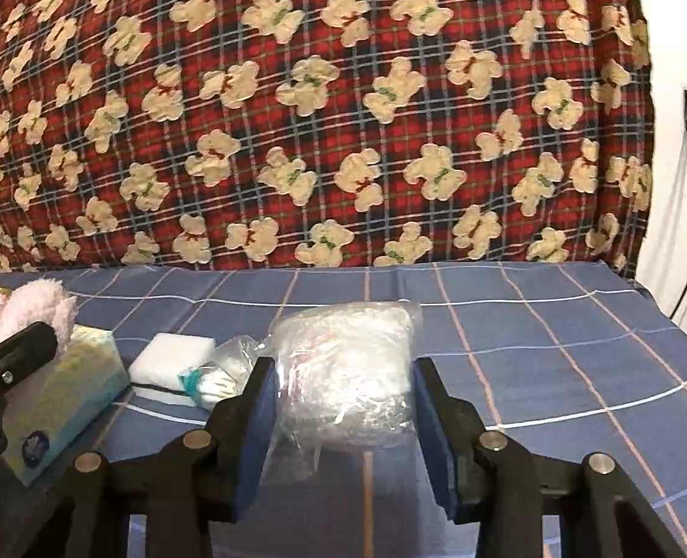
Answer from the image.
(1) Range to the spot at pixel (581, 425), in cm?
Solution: 20.8 cm
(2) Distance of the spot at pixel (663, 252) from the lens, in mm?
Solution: 474 mm
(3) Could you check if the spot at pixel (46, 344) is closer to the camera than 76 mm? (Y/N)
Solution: N
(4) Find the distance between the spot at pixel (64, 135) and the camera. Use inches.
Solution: 16.0 in
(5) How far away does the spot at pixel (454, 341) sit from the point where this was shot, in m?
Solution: 0.324 m
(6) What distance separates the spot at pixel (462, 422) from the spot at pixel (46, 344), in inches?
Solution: 6.5 in
